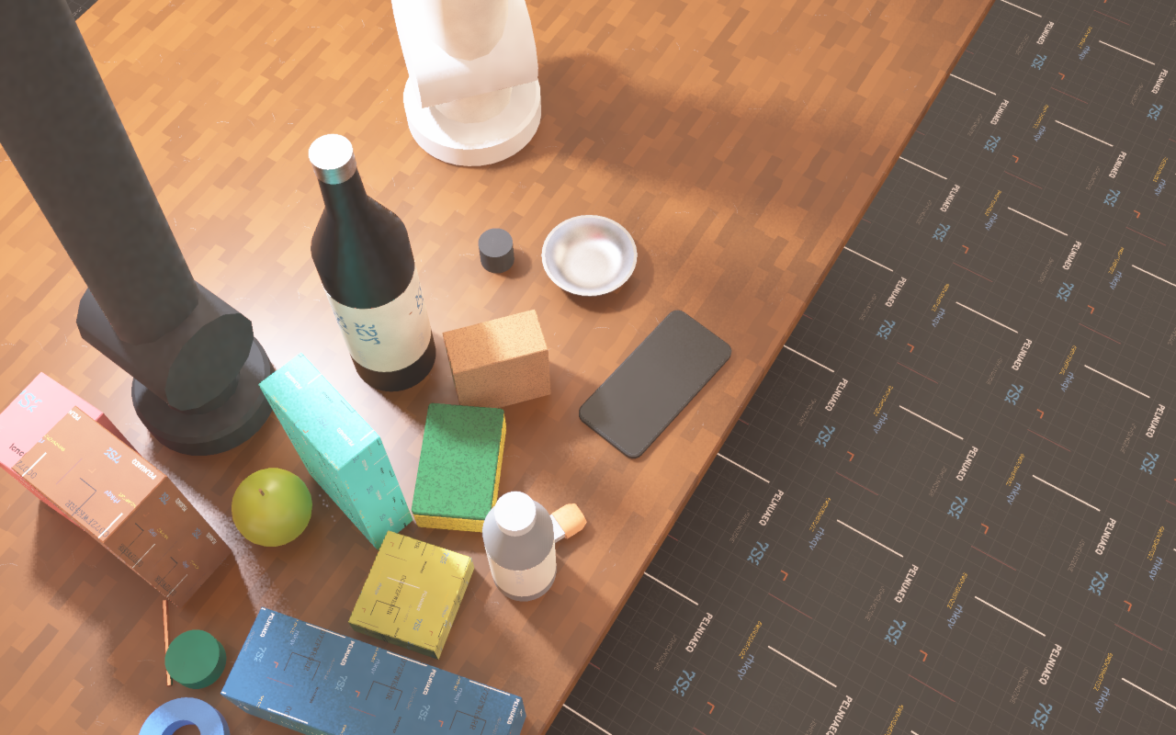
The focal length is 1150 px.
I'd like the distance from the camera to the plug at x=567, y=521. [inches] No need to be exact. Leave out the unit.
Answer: 38
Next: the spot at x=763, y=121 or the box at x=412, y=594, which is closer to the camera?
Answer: box at x=412, y=594
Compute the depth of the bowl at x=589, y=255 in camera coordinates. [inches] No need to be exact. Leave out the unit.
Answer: 43
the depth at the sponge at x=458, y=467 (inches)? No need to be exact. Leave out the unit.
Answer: 38
